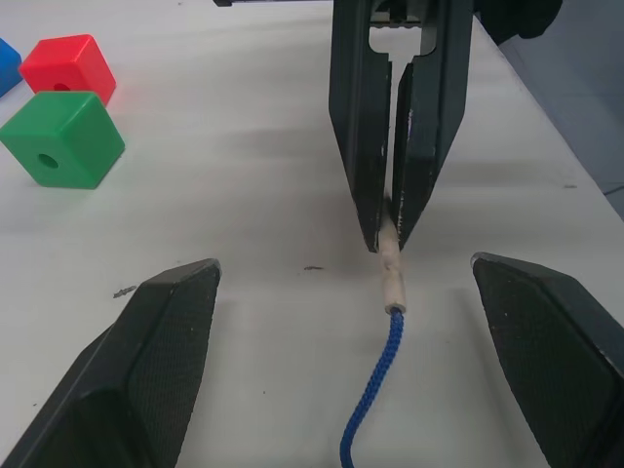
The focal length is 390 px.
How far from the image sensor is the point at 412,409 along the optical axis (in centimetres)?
9.3

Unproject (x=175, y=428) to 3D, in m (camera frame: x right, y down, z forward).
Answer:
(-0.025, 0.037, 0.071)

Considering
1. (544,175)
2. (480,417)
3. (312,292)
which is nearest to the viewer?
(480,417)

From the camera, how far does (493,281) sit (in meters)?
0.09

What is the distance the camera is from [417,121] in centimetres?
9.5

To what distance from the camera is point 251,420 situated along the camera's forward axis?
0.10 metres

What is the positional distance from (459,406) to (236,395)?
5.7cm

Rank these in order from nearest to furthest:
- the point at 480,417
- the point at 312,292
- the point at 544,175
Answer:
the point at 480,417, the point at 312,292, the point at 544,175

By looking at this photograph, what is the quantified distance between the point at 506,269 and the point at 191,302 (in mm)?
69

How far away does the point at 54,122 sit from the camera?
0.15 meters

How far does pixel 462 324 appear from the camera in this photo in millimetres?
106

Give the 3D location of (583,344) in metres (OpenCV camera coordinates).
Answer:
(0.044, 0.018, 0.060)

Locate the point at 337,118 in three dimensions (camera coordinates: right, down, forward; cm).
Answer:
(0.7, -3.0, 10.0)

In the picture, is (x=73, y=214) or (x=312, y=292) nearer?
(x=312, y=292)

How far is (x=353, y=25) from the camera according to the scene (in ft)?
0.31

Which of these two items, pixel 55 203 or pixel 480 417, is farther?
pixel 55 203

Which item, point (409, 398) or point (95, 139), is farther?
point (95, 139)

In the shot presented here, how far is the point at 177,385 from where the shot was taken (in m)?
0.07

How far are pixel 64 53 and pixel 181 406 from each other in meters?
0.20

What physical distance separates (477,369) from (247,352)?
0.06 m

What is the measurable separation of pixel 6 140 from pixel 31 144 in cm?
1.0

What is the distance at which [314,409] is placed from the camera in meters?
0.10

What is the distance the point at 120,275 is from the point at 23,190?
0.276ft
